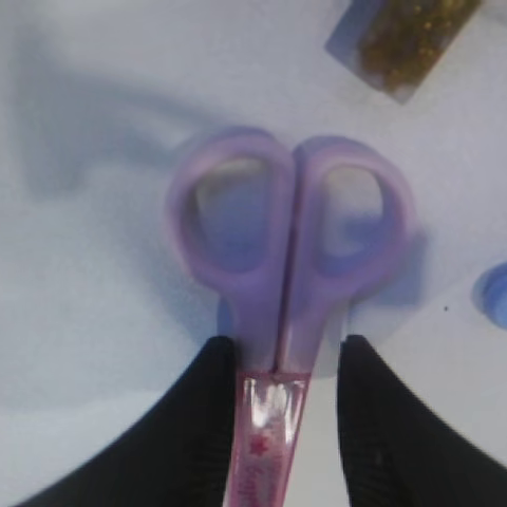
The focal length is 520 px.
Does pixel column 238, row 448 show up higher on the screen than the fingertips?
No
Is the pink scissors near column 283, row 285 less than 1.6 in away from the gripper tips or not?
Yes
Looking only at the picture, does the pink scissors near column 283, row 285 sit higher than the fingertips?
Yes
